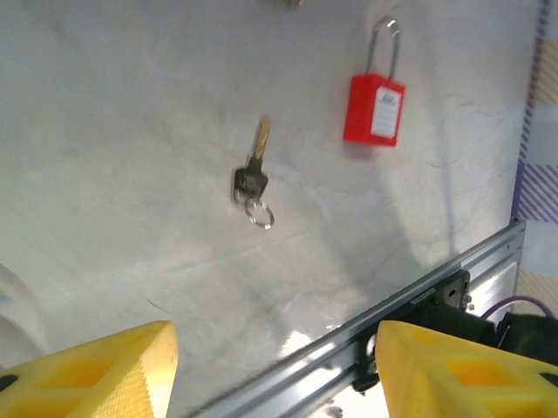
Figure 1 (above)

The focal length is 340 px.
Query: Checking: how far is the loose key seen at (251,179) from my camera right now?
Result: I'd estimate 20.0 cm.
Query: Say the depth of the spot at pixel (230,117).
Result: Close to 18.6 cm.
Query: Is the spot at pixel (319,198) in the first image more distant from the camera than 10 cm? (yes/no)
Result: yes
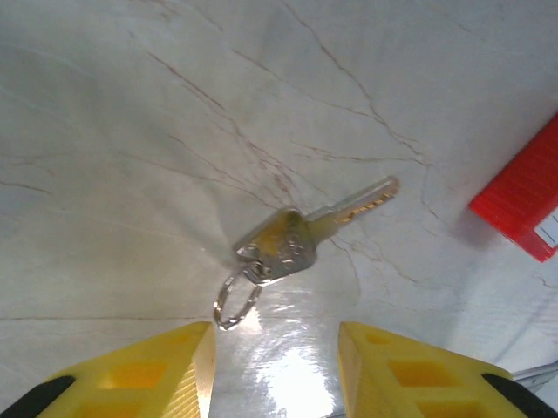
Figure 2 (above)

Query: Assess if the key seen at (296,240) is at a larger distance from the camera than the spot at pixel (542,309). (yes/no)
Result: no
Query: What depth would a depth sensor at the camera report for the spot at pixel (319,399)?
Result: The spot at pixel (319,399) sits about 18.4 cm away.
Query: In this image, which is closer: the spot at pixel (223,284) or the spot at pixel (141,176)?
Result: I'd say the spot at pixel (141,176).
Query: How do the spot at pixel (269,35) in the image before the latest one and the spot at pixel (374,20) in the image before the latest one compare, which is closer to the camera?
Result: The spot at pixel (269,35) in the image before the latest one is nearer the lens.
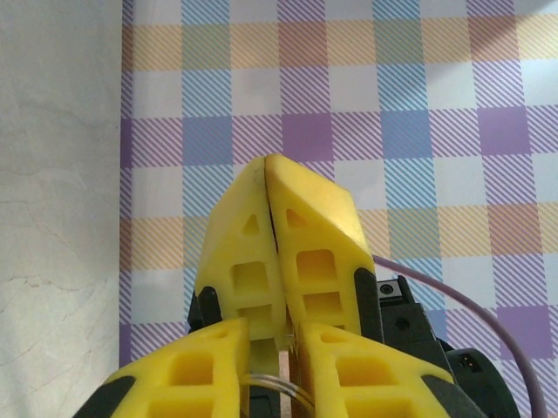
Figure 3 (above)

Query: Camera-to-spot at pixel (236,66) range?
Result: Approximately 61.7 cm.
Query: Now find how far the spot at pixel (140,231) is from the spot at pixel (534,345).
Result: The distance is about 69.1 cm.
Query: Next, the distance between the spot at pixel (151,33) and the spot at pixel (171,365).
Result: About 68.4 cm.
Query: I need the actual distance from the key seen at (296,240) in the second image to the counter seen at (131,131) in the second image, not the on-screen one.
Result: I get 5.2 cm.
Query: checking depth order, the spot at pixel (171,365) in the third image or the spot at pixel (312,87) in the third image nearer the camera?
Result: The spot at pixel (171,365) in the third image is closest.
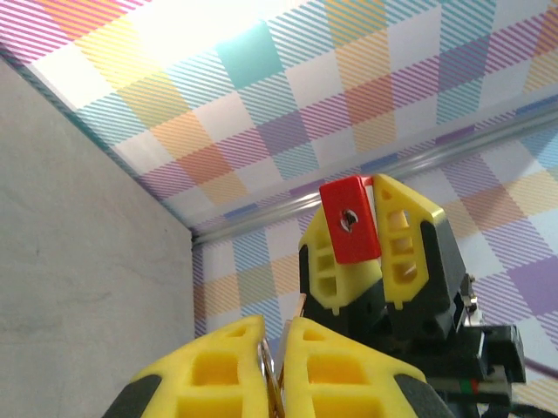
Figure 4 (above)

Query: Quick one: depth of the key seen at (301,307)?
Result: I'd estimate 16.9 cm.
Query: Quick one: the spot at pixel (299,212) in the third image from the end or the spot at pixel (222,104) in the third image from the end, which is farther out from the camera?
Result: Looks like the spot at pixel (299,212) in the third image from the end.
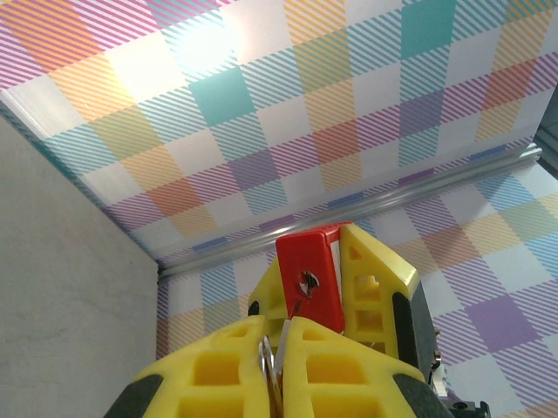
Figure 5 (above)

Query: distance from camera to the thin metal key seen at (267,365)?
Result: Its depth is about 6.7 cm.
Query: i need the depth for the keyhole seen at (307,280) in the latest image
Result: The depth is 13.0 cm.
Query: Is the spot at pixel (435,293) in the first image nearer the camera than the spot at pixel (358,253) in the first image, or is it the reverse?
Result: The closer one is the spot at pixel (358,253) in the first image.
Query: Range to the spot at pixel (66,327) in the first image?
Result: Depth: 15.5 cm.
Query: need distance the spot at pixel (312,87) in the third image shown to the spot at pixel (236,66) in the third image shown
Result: It comes to 14.4 cm.
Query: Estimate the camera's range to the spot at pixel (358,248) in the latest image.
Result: It's 13.4 cm away.
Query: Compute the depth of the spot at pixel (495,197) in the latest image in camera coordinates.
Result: Maybe 77.5 cm.
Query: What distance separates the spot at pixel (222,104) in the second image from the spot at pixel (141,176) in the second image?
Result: It comes to 2.3 cm.
